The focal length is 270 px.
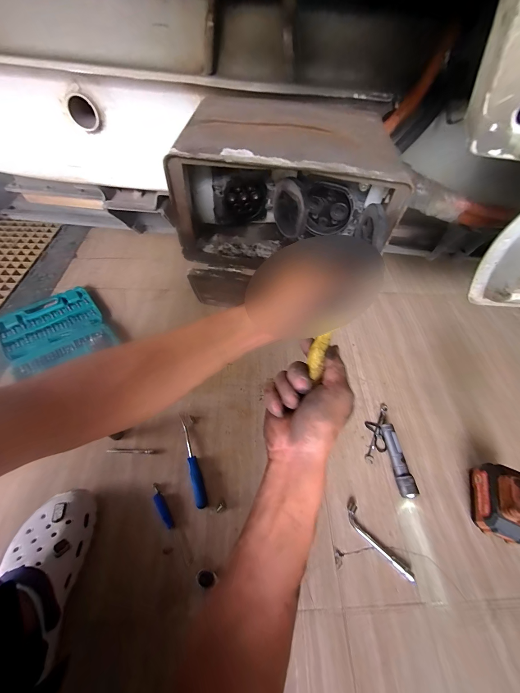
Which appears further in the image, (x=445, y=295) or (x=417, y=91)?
(x=445, y=295)

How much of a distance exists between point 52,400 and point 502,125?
0.434 m

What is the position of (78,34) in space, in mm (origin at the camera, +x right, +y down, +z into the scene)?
(-228, -392, 338)

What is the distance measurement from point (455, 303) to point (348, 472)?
26.45 inches

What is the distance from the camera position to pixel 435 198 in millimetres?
450

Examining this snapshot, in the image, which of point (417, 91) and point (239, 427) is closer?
point (417, 91)

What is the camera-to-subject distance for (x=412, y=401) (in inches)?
27.62

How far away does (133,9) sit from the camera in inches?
12.55

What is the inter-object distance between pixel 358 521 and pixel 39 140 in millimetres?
866

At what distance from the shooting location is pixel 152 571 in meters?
0.470

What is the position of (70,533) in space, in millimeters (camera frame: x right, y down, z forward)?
(-319, 316, 454)

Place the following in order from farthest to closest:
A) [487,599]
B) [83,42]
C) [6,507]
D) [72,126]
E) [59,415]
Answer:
[6,507]
[487,599]
[72,126]
[83,42]
[59,415]

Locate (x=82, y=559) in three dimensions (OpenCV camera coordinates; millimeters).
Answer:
(-309, 372, 469)

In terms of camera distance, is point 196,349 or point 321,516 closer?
point 196,349

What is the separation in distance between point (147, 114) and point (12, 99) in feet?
0.625

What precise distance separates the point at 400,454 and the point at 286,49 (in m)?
0.702

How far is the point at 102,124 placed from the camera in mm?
397

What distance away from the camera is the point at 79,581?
1.518 ft

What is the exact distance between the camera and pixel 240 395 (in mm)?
673

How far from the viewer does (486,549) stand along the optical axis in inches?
19.37

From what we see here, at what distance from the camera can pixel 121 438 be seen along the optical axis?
59.7 cm

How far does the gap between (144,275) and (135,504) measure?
2.303 feet

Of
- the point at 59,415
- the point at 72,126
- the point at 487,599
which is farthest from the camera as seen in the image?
the point at 487,599
